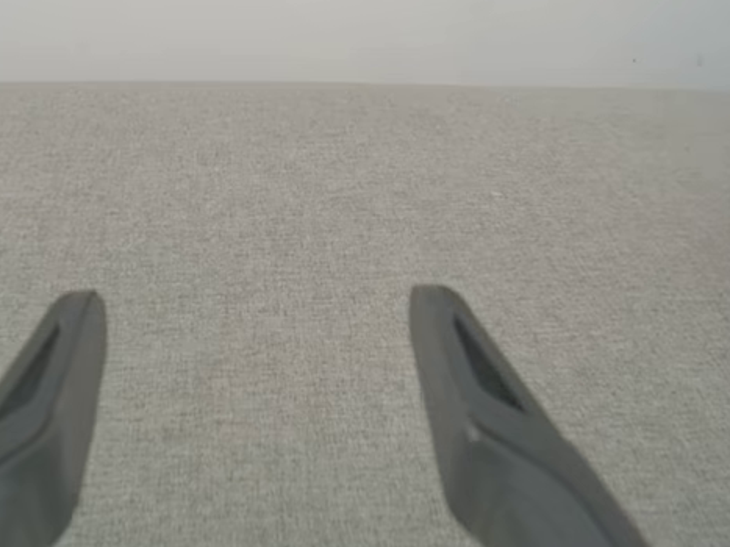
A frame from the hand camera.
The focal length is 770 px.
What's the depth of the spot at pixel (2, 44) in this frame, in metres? The depth is 0.611 metres.
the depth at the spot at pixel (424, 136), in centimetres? It's roughly 40.6 centimetres from the lens.
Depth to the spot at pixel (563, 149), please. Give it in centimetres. It's 40.5 centimetres away.
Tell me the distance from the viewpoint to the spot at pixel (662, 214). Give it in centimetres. 36.0 centimetres or so.
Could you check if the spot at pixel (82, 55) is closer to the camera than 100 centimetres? yes
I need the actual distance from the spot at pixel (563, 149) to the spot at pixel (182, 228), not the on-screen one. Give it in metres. Estimated: 0.204 metres.
